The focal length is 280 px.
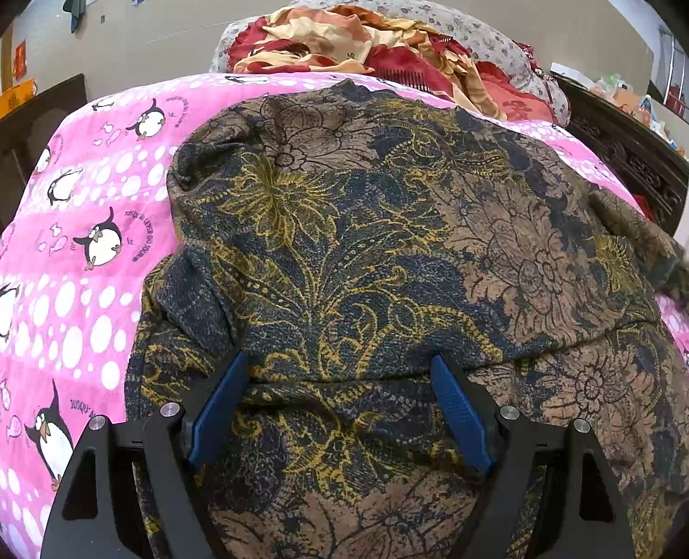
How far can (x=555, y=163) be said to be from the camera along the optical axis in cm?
24.4

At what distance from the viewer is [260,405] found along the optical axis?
0.099 meters

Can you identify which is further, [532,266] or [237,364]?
[532,266]

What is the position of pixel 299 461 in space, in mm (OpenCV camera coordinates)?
(-17, 69, 89)

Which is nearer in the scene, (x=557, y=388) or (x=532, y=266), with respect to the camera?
(x=557, y=388)

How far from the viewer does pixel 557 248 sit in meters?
0.170

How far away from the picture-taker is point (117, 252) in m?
0.139

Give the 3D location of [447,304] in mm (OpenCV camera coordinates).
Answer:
(50, 12, 129)

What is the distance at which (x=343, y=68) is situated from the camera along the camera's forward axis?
34.4 cm

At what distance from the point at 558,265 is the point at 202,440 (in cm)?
22.7

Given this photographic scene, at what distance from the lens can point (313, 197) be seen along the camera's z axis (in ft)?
0.572

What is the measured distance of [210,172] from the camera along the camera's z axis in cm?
16.5

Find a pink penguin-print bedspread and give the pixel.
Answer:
(70, 262)

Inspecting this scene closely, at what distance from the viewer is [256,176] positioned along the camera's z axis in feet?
0.538

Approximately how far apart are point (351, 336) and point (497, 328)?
0.073 meters

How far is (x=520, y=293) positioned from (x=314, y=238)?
12.3 cm

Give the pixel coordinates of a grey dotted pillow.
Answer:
(479,31)

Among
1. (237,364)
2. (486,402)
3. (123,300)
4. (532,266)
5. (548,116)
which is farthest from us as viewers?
(548,116)

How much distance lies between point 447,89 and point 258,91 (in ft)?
1.997
